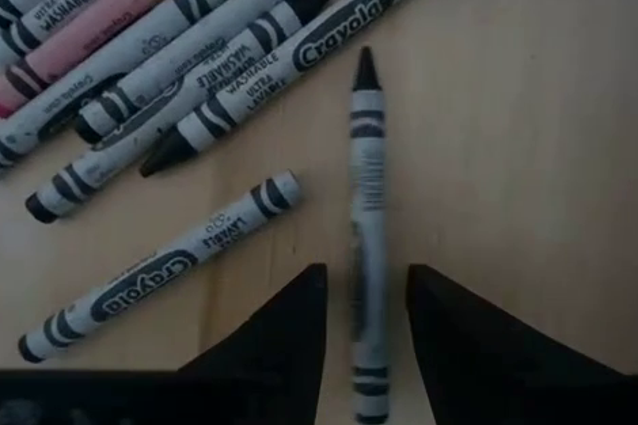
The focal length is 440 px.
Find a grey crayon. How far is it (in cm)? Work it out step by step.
Position in the image: (276, 194)
Edge pixels: (22, 354), (296, 183)
Span in pixels = √((296 − 22)² + (354 − 183)²) = 323 px
True span ≈ 7.9 cm
Depth = focal length × true span ÷ span in pixels = 440 × 7.9 ÷ 323 = 10.8 cm
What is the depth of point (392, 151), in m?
0.109
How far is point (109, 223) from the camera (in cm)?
11.0
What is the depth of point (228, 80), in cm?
10.5
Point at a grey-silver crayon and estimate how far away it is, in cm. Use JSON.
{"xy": [40, 120], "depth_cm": 10.6}
